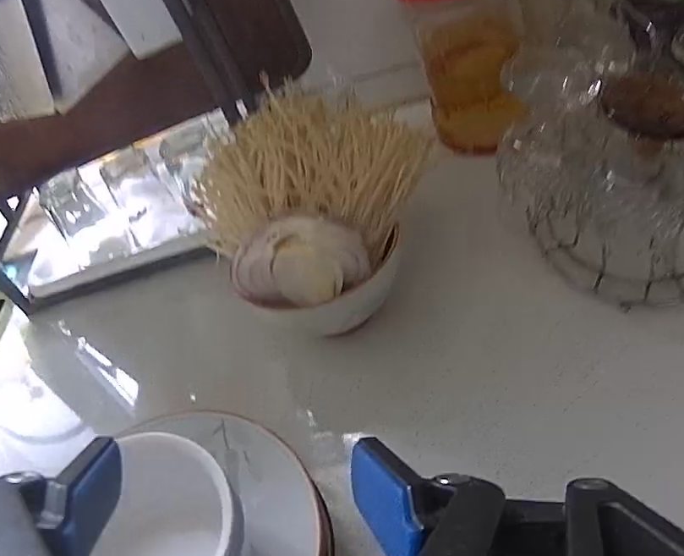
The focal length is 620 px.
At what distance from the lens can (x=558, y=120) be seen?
34.8cm

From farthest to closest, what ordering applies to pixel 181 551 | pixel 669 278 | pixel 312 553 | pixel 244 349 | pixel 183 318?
pixel 183 318, pixel 244 349, pixel 669 278, pixel 181 551, pixel 312 553

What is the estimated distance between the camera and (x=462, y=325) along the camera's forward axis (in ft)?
1.357

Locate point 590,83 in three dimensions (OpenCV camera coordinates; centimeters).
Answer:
(14.8, -11.1, 33.3)

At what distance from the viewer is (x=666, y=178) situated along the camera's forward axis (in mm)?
320

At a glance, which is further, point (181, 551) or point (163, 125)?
point (163, 125)

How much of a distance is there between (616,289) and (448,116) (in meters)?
0.223

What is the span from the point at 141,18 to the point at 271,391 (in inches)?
10.97

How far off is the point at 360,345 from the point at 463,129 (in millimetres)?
223

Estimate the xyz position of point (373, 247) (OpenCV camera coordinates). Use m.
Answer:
(0.020, -0.019, 0.389)

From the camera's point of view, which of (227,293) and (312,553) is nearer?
(312,553)

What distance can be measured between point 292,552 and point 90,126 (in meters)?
0.417

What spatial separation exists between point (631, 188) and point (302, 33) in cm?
30.5

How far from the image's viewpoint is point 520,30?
48.4 cm

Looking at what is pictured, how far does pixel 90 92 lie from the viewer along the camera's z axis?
49.1 centimetres

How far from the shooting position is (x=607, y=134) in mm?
319

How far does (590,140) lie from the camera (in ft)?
1.092

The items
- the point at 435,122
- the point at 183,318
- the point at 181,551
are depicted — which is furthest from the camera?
the point at 435,122

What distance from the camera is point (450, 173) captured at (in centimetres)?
52.6

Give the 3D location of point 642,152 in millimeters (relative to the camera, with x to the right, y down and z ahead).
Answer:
(169, -69, 316)

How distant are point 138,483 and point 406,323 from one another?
205 millimetres

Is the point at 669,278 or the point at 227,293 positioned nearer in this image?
the point at 669,278

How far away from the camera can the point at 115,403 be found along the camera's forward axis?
0.455 m
